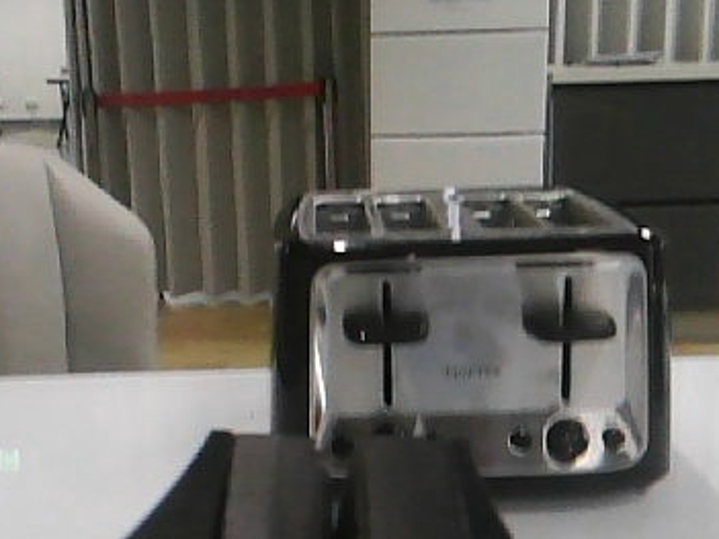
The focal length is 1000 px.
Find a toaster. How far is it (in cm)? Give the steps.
Location: (490, 320)
Edges: (275, 339), (666, 339)
Size in the image = 666 - 275 = 391 px
Real size ≈ 25.1 cm
Depth = focal length * real size / size in the image = 1000 * 25.1 / 391 = 64.2 cm
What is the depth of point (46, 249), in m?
1.67
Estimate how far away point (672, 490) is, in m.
0.68
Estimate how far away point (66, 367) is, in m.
1.72
